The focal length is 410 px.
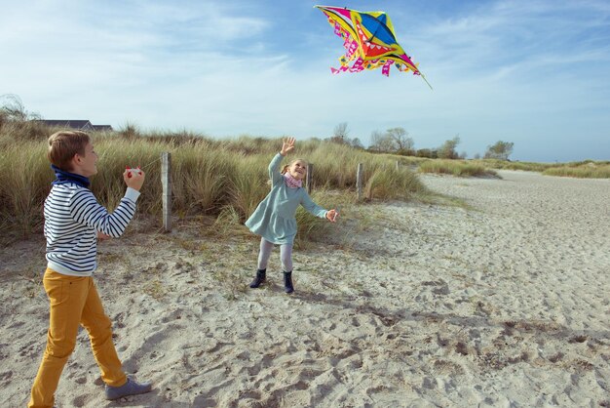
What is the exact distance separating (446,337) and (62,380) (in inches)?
128

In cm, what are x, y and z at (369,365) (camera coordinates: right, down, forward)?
(52, 130, 333)

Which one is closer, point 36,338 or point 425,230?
point 36,338

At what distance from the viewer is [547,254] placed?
25.4 ft

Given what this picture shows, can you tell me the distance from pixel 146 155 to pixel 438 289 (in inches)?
242

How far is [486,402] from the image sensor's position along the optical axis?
2.95m

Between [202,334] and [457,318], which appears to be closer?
[202,334]

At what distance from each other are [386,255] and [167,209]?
11.9 feet

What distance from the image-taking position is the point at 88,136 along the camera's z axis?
227 cm

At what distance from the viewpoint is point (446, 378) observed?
3240 mm

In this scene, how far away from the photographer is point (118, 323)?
12.6ft

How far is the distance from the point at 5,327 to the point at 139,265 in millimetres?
1653

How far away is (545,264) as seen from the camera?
23.0ft

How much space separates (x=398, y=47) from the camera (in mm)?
4664

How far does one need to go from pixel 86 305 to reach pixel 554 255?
7.91m

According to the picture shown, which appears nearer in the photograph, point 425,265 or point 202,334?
point 202,334

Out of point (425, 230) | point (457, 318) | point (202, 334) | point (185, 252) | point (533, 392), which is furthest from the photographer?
point (425, 230)

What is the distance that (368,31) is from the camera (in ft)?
15.3

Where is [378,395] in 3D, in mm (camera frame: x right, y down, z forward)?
(526, 1370, 2955)

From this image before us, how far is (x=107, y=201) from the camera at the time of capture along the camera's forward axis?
22.4ft

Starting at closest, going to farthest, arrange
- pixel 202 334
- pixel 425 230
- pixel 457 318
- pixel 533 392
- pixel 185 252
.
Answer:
pixel 533 392 < pixel 202 334 < pixel 457 318 < pixel 185 252 < pixel 425 230

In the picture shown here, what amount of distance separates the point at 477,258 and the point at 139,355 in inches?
226

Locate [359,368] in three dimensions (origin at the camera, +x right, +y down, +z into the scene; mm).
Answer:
(431, 1307, 3289)
